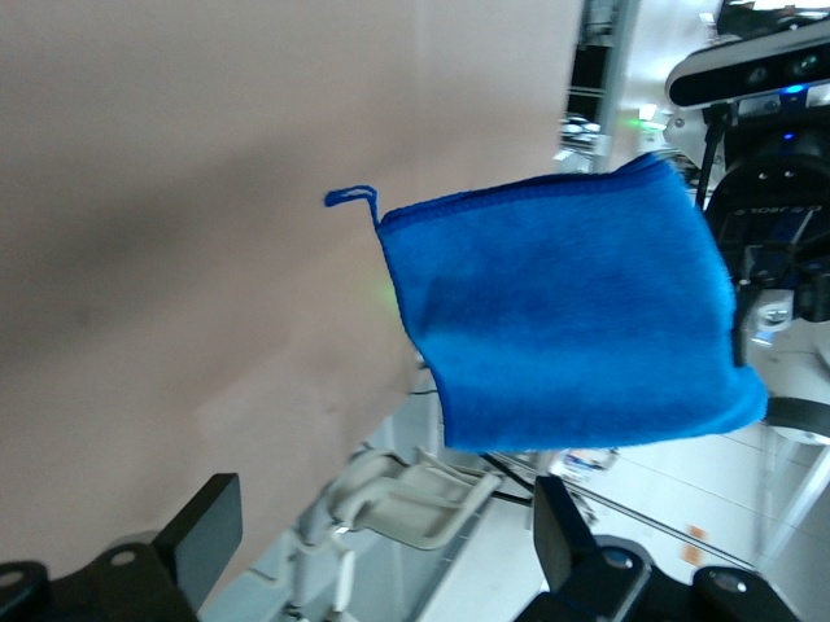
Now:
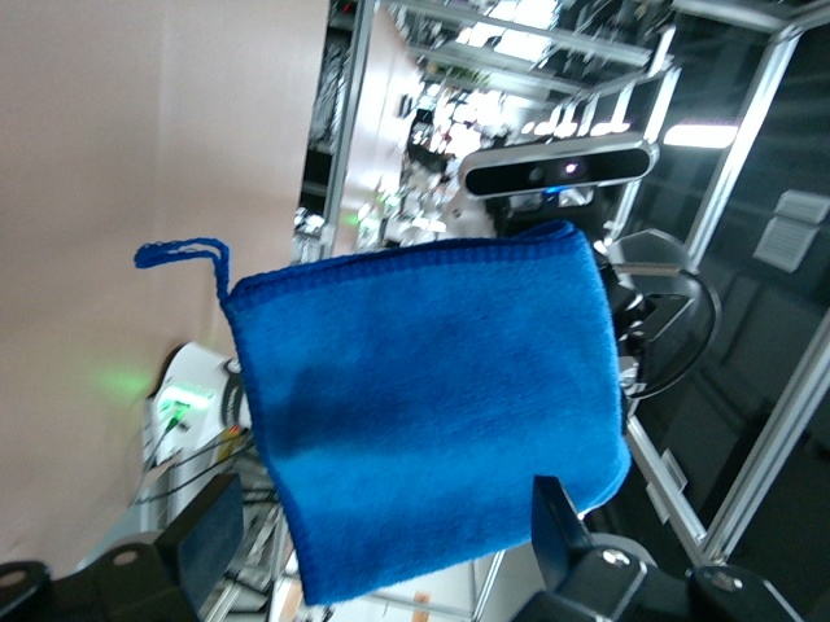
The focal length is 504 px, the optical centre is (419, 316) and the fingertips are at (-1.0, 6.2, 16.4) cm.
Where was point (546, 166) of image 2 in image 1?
[772, 64]
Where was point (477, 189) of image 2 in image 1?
[684, 100]
